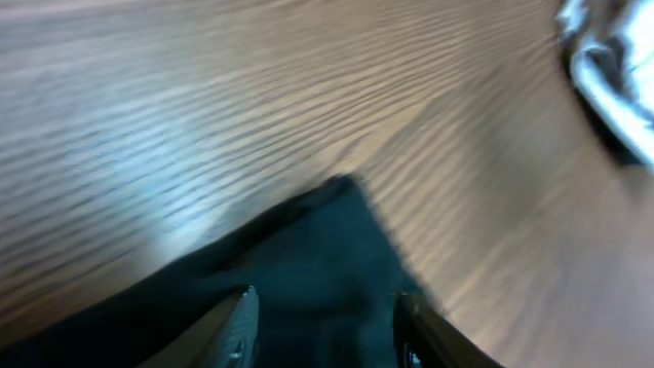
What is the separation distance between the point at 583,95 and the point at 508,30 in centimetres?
15.2

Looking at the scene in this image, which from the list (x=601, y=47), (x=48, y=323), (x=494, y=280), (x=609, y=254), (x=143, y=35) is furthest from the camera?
(x=609, y=254)

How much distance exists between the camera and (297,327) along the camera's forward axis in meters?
0.156

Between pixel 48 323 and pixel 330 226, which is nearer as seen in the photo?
pixel 48 323

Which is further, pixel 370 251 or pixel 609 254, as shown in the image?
pixel 609 254

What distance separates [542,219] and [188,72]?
0.303m

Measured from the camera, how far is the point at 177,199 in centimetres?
13.7

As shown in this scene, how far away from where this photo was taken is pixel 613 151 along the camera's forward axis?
16.10 inches

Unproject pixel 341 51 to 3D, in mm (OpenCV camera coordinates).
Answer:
(8, -78, 196)

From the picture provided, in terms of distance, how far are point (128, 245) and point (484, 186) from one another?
9.20 inches

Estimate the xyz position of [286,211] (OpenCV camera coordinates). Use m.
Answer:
(-0.020, 0.013, 0.163)

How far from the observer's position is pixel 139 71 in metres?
0.136

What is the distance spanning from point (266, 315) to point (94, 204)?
3.25 inches

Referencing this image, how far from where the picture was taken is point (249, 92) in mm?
162

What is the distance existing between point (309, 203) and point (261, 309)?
5.5 centimetres

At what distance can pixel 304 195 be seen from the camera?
0.169 meters

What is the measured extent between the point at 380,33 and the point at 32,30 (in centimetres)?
17.6

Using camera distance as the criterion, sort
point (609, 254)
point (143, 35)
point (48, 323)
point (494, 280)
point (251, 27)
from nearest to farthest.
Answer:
1. point (48, 323)
2. point (143, 35)
3. point (251, 27)
4. point (494, 280)
5. point (609, 254)

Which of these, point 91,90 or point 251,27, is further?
point 251,27

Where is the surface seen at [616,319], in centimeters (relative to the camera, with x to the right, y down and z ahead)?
(30.5, 14.2, 34.6)

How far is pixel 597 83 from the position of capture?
351mm

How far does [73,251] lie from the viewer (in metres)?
0.117

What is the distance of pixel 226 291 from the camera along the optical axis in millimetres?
141
